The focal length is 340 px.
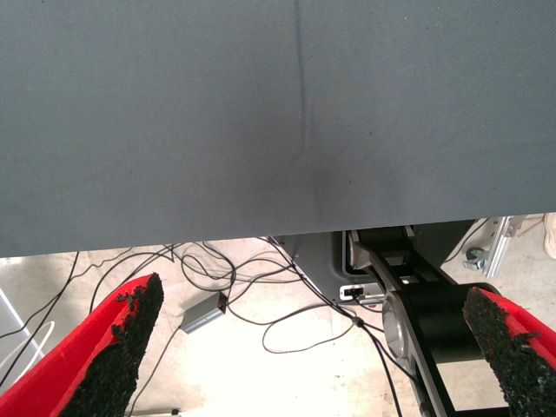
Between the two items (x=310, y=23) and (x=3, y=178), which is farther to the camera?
(x=3, y=178)

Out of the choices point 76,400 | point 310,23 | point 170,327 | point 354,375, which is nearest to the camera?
point 76,400

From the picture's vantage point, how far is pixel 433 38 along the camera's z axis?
0.205 m

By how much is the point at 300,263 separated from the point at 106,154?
0.772 metres

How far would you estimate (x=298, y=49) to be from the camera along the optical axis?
0.204m

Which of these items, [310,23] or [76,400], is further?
[310,23]

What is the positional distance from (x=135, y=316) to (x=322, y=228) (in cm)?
20.0

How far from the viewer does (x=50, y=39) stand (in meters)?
0.196

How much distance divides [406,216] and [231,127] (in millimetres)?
150

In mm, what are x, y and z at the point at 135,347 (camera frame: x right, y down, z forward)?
(-35, 32, 79)

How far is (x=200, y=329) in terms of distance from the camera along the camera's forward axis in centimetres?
144.5

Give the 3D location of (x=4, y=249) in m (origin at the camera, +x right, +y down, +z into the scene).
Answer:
(-0.218, 0.030, 0.261)

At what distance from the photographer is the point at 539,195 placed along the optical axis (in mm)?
263

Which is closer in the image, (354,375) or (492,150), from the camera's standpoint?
(492,150)

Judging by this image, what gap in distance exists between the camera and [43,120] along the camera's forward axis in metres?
0.217

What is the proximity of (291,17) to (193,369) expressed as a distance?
1669mm

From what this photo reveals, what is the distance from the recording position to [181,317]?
140.6 centimetres

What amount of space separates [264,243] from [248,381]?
80.2cm

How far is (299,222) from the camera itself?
0.866ft

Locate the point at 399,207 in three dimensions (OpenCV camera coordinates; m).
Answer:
(0.090, -0.004, 0.262)

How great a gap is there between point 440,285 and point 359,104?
47.2 centimetres

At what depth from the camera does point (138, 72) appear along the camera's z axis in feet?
0.675

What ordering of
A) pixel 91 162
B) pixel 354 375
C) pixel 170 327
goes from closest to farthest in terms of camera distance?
pixel 91 162
pixel 170 327
pixel 354 375
